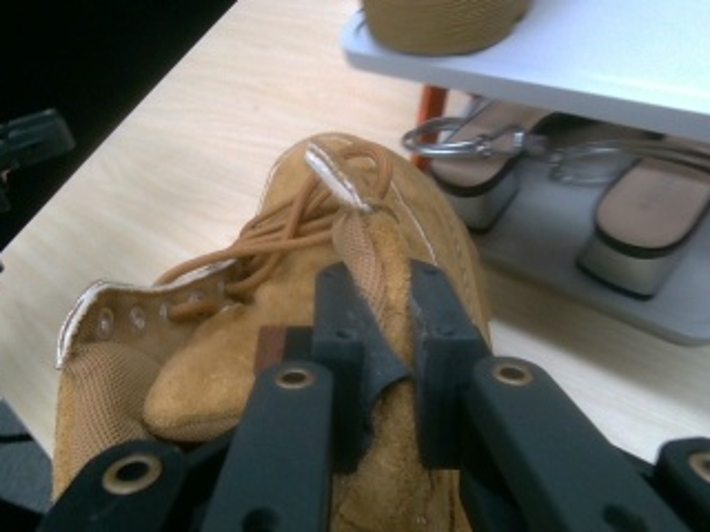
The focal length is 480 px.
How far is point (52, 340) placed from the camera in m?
0.458

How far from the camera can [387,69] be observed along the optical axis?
256 mm

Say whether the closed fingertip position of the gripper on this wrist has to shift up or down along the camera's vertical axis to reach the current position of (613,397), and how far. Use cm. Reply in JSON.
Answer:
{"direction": "down", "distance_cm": 7.4}

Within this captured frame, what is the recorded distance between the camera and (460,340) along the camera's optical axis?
0.254 feet

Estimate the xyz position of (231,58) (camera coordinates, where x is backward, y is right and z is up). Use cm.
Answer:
(-61.4, -16.0, 26.8)

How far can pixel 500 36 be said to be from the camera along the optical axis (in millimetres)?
230

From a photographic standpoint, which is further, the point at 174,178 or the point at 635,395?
the point at 174,178

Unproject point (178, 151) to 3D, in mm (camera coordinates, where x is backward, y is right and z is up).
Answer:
(-547, -205, 132)

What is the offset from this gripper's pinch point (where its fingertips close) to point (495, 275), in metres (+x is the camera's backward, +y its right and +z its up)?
(-0.249, 0.100, -0.001)

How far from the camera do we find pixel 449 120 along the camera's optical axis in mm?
377

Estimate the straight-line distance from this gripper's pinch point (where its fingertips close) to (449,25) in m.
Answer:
0.165

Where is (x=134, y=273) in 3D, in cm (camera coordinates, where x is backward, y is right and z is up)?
(-47.1, -22.1, -0.8)

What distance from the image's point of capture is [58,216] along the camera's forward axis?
0.556 metres

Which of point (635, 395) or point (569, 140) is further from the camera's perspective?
point (569, 140)

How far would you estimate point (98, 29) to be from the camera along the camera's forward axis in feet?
3.544

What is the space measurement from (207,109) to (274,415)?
0.576 metres

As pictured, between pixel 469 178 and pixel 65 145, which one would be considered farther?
pixel 65 145

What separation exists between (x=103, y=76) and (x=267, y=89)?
0.796m

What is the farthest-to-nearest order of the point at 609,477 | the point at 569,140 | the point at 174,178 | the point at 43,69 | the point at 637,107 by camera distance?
1. the point at 43,69
2. the point at 174,178
3. the point at 569,140
4. the point at 637,107
5. the point at 609,477

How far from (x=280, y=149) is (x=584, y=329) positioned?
331mm

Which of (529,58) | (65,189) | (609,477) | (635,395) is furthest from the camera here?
(65,189)

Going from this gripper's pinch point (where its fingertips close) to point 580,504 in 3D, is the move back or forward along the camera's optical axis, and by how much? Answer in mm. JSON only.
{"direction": "back", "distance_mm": 64}

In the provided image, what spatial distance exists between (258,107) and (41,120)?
23.4 centimetres

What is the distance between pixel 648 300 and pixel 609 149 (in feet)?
0.326

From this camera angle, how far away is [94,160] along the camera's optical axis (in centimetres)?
59.1

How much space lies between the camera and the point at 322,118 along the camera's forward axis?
50.5cm

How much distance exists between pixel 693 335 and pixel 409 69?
0.755 feet
